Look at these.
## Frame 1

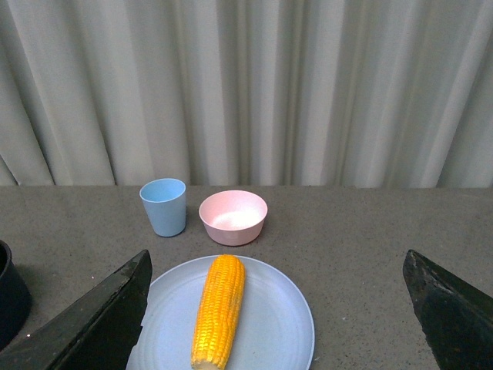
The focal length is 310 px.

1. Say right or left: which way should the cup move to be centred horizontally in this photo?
right
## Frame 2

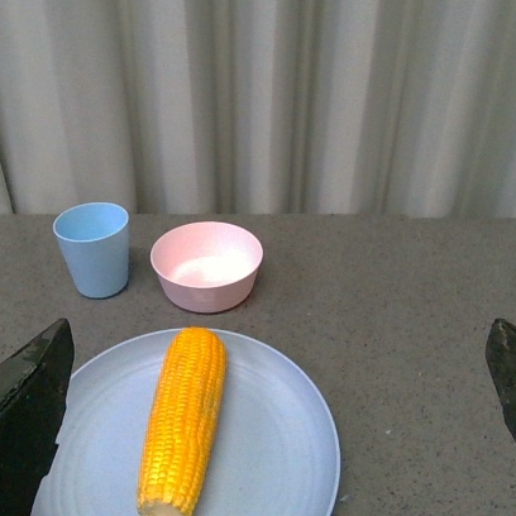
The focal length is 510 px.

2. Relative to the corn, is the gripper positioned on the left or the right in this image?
right
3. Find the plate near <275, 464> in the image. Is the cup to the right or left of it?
left
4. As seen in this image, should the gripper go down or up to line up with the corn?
down
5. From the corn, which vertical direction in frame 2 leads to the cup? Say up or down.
up
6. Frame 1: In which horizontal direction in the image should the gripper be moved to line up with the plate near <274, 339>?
right
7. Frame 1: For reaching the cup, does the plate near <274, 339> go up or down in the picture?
up
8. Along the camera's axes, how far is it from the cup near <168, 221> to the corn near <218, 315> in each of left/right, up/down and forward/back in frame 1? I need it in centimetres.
10.2 right, then 8.9 down, then 17.4 back
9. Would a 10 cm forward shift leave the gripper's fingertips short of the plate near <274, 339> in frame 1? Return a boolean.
true
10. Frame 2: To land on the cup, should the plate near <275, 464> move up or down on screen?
up
